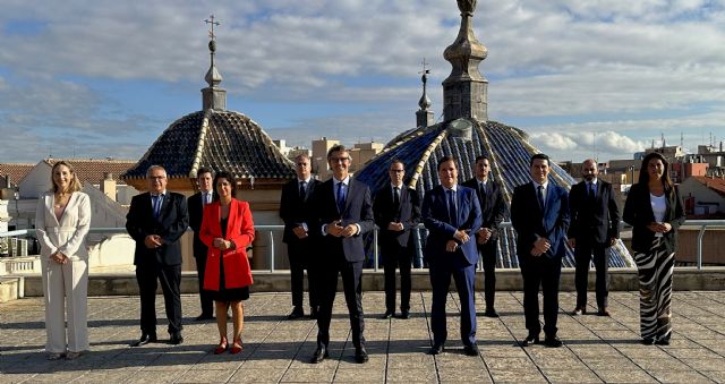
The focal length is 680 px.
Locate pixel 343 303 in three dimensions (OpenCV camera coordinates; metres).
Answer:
(-0.25, 1.47, 9.03)

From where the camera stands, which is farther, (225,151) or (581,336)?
(225,151)

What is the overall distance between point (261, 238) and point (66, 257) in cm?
1146

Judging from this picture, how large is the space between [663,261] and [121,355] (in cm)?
546

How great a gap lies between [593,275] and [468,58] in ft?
35.9

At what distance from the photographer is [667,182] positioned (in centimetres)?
687

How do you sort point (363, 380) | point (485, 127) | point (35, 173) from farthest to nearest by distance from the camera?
1. point (35, 173)
2. point (485, 127)
3. point (363, 380)

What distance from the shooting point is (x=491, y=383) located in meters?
5.57

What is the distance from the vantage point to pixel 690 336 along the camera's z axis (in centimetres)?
700

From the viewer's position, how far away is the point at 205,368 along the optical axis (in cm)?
607

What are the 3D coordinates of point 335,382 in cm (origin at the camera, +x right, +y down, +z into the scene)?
(-22, 157, 562)

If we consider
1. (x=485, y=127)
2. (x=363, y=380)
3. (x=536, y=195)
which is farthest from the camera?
(x=485, y=127)

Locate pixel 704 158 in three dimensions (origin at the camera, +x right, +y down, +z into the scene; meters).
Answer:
(33.31, -3.31, 66.31)

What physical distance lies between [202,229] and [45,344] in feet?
6.55

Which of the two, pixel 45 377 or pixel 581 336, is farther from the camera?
pixel 581 336

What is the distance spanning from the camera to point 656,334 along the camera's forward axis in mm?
6746

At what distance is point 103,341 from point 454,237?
12.6 feet

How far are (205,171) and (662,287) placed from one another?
5.13 metres

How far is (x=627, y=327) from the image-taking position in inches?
293

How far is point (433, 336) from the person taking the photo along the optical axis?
687 centimetres

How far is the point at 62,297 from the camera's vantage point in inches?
260

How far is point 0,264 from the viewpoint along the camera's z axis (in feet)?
59.3

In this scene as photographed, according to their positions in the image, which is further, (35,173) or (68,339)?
(35,173)
